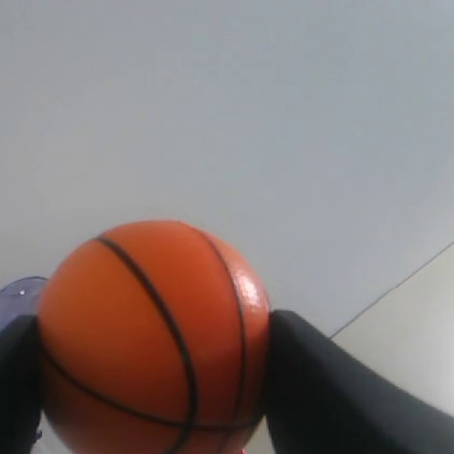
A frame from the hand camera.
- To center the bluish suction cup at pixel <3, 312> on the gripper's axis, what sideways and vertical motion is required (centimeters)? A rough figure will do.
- left by 6 cm, down by 3 cm
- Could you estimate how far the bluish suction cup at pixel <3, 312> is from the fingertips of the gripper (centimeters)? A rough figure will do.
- ~11 cm
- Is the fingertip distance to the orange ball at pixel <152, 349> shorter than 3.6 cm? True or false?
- true
